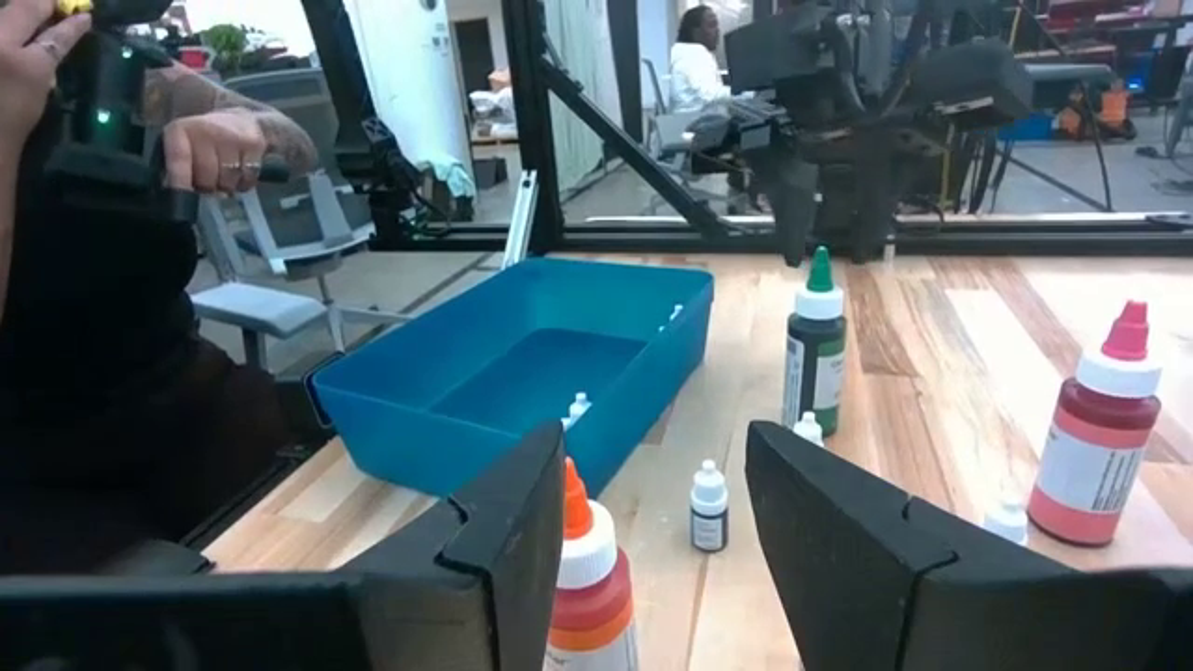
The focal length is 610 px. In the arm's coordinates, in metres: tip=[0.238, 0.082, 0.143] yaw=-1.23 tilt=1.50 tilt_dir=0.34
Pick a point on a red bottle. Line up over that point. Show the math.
Red bottle: pixel (1108, 403)
Spot straight below the gripper: below the picture
Error right in the picture ≈ 0.210 m
Error up in the picture ≈ 0.135 m
Picture right, in the arm's axes = (cos(yaw), sin(yaw)) = (cos(-1.23), sin(-1.23)) = (0.334, -0.942)
Picture up, in the arm's axes = (-sin(yaw), cos(yaw)) = (0.942, 0.334)
Move = error right · picture right + error up · picture up = 0.210 · (0.334, -0.942) + 0.135 · (0.942, 0.334) = (0.197, -0.153) m
New position = tip + move = (0.238, 0.082) + (0.197, -0.153) = (0.435, -0.071) m
Distance to move = √(0.197² + (-0.153)²) = 0.249 m
Lined up to begin with (within 0.02 m)? 0.249 ≥ 0.02, so no
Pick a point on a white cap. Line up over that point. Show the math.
White cap: pixel (711, 492)
Spot straight below the gripper: below the picture
Error right in the picture ≈ 0.042 m
Error up in the picture ≈ 0.148 m
Picture right, in the arm's axes = (cos(yaw), sin(yaw)) = (cos(-1.23), sin(-1.23)) = (0.334, -0.942)
Picture up, in the arm's axes = (-sin(yaw), cos(yaw)) = (0.942, 0.334)
Move = error right · picture right + error up · picture up = 0.042 · (0.334, -0.942) + 0.148 · (0.942, 0.334) = (0.153, 0.010) m
New position = tip + move = (0.238, 0.082) + (0.153, 0.010) = (0.391, 0.092) m
Distance to move = √(0.153² + 0.010²) = 0.153 m
Lined up to begin with (within 0.02 m)? 0.153 ≥ 0.02, so no
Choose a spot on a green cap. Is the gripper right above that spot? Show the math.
Green cap: pixel (822, 269)
Spot straight below the gripper: below the picture
Error right in the picture ≈ 0.115 m
Error up in the picture ≈ 0.234 m
Picture right, in the arm's axes = (cos(yaw), sin(yaw)) = (cos(-1.23), sin(-1.23)) = (0.334, -0.942)
Picture up, in the arm's axes = (-sin(yaw), cos(yaw)) = (0.942, 0.334)
Move = error right · picture right + error up · picture up = 0.115 · (0.334, -0.942) + 0.234 · (0.942, 0.334) = (0.259, -0.030) m
New position = tip + move = (0.238, 0.082) + (0.259, -0.030) = (0.497, 0.052) m
Distance to move = √(0.259² + (-0.030)²) = 0.261 m
Lined up (within 0.02 m)? 0.261 ≥ 0.02, so no
